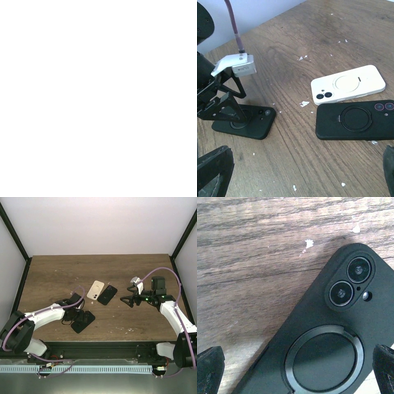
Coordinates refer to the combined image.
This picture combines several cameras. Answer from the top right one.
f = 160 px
L/R of the white phone seen at column 347, row 84 w.r.t. gripper:
right
the white phone seen at column 347, row 84 forward separation from fingertips along the gripper's pointing direction:
253 millimetres
